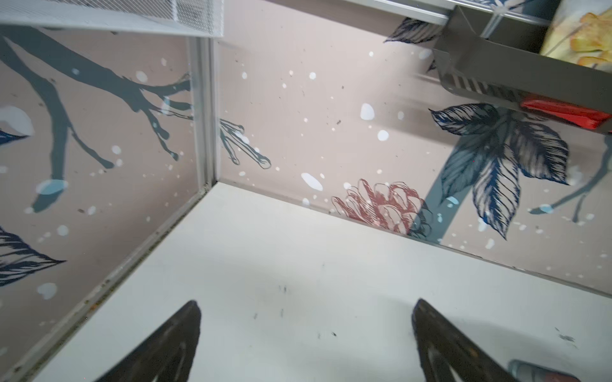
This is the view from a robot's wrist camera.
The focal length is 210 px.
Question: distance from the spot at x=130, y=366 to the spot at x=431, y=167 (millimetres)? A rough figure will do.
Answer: approx 557 millimeters

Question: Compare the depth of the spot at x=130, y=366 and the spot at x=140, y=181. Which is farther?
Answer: The spot at x=140, y=181 is the more distant one.

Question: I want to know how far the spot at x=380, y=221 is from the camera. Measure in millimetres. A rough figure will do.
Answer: It's roughly 574 millimeters from the lens.

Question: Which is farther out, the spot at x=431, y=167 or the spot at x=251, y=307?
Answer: The spot at x=431, y=167 is further away.

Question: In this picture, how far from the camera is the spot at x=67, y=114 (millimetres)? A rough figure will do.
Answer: It's roughly 257 millimeters from the lens.

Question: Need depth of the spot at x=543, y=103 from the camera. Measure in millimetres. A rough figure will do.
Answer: That's 268 millimeters.

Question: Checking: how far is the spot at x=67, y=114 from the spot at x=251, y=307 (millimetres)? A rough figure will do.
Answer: Somewhere around 334 millimeters.

